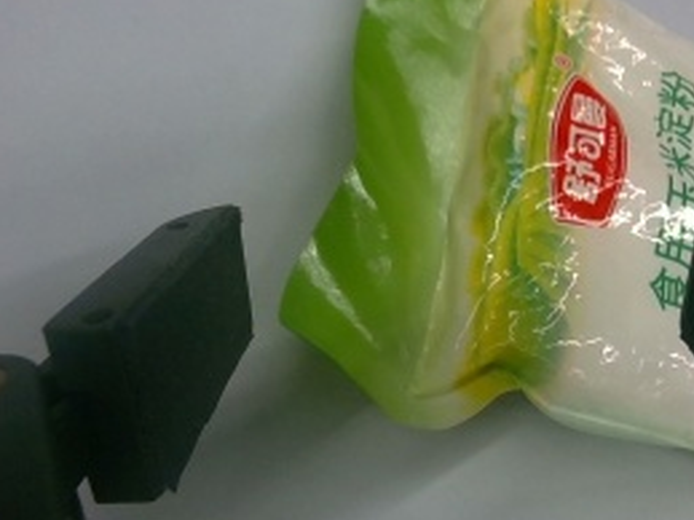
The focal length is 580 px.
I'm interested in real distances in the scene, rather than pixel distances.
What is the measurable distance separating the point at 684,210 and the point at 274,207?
101mm

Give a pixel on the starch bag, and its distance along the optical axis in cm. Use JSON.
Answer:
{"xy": [561, 213], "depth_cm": 13.0}

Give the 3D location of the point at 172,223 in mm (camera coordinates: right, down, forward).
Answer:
(-27, -6, 97)

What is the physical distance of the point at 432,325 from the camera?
0.120 m

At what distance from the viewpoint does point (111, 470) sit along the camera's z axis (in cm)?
7.4

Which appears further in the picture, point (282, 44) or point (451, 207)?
point (282, 44)

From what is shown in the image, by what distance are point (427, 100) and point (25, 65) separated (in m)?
0.088

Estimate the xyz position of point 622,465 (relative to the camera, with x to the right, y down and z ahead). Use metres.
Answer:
(0.070, 0.052, 0.139)

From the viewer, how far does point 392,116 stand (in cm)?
13.7

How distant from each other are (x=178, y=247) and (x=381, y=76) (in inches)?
3.05

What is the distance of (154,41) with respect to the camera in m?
0.147

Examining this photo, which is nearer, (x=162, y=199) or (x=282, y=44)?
(x=162, y=199)

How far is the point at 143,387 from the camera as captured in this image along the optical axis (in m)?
0.072

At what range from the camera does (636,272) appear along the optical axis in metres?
0.129

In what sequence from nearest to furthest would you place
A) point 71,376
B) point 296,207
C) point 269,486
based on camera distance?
point 71,376, point 269,486, point 296,207

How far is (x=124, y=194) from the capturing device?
13.3 centimetres

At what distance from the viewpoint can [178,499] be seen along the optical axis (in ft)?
0.378

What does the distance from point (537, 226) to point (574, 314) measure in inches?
0.86
